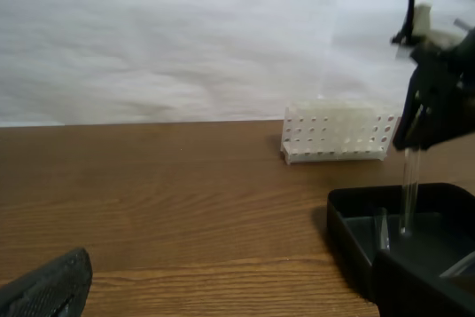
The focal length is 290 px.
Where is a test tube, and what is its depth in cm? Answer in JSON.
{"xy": [409, 190], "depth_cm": 35.5}
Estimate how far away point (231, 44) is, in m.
0.560
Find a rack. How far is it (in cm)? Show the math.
Position in the image: (338, 133)
Edges: (338, 100), (340, 160)
Apparent span = √((340 - 338)² + (160 - 100)²) = 60 px
Actual span ≈ 9.9 cm
Depth = focal length · actual span / apparent span = 290 · 9.9 / 60 = 47.9 cm
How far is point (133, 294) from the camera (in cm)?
27.1
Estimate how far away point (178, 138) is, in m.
0.560
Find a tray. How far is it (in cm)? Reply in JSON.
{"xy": [350, 240], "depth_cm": 29.1}
